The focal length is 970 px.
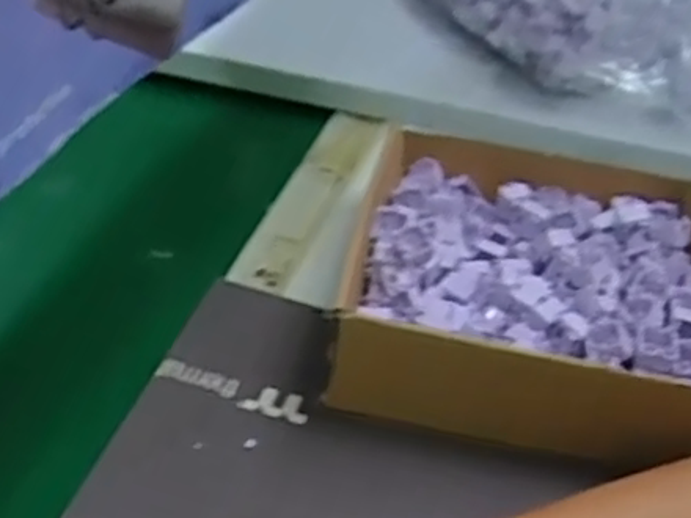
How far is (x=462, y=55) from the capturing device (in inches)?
32.28

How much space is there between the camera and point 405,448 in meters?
0.516

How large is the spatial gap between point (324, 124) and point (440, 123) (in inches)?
4.01

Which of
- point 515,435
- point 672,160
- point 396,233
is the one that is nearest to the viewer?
point 515,435

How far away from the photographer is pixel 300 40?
0.881m

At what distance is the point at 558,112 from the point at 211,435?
1.329 feet

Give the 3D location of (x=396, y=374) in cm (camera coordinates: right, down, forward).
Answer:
(2.6, 5.9, 49.7)

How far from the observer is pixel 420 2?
0.868 m

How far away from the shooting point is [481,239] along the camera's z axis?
63.0cm

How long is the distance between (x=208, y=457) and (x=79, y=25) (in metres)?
0.266

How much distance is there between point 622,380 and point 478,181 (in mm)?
216

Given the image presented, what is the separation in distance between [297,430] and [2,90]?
289 millimetres

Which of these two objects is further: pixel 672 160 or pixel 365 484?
pixel 672 160

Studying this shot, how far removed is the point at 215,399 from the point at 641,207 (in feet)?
0.960

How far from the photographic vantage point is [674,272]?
561mm

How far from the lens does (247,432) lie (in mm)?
510

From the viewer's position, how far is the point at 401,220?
588 mm

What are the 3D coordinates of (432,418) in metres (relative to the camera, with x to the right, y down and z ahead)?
(0.046, 0.084, 0.513)

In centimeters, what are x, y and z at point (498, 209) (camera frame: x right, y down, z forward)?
(10.2, -3.3, 64.4)

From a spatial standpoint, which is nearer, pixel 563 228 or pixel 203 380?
pixel 203 380

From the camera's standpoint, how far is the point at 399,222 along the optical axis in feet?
1.923

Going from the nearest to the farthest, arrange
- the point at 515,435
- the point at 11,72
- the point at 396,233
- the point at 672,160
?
the point at 11,72, the point at 515,435, the point at 396,233, the point at 672,160

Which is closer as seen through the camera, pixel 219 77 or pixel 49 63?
pixel 49 63
